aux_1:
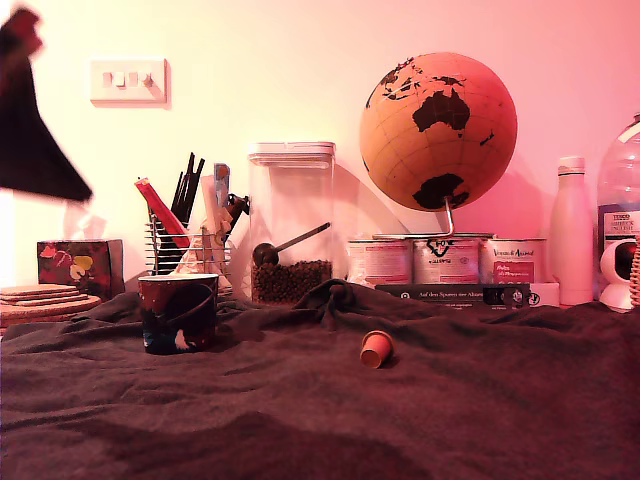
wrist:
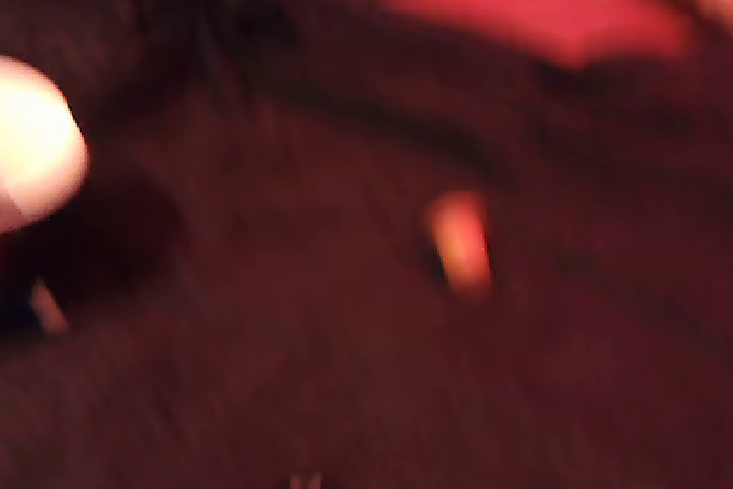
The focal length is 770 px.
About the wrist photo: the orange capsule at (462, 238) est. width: 2.8cm.
